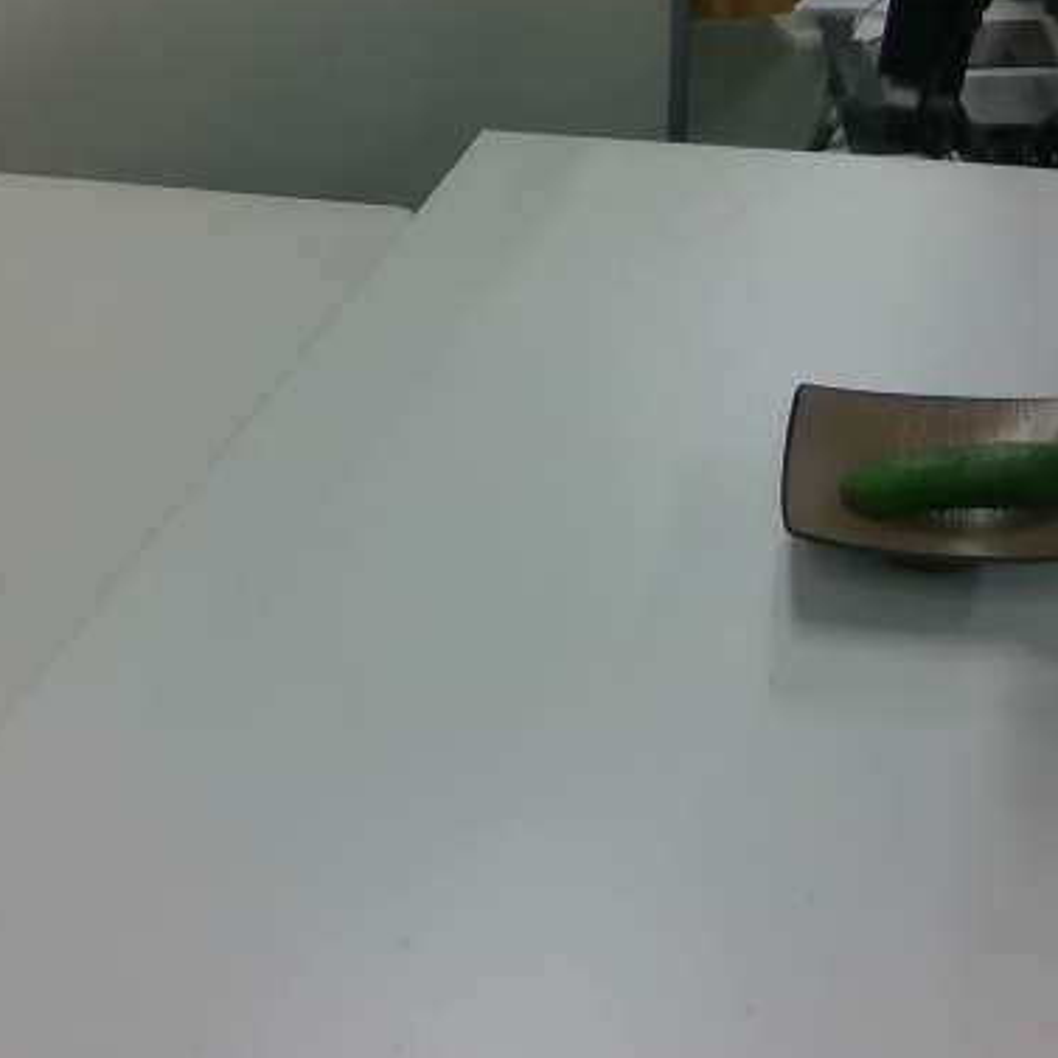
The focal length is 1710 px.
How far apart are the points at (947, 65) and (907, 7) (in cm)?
13.2
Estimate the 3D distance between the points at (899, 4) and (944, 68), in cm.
13.4
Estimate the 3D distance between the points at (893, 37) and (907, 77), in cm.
2.2
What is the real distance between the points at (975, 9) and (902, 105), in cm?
9.1
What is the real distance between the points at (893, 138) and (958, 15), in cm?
7.3
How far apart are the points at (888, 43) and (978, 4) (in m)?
0.102
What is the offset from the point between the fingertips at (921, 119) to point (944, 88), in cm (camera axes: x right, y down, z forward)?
2.2, -2.6, 2.7
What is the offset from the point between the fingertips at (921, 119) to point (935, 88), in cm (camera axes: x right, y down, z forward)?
1.8, -2.7, 3.0
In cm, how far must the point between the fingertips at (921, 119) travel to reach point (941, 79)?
4.5
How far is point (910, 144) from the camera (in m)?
0.979
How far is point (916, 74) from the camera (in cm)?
93.2
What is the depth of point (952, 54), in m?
1.032
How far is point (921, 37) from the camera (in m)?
0.922
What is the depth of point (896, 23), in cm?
92.6
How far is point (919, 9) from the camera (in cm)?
91.8
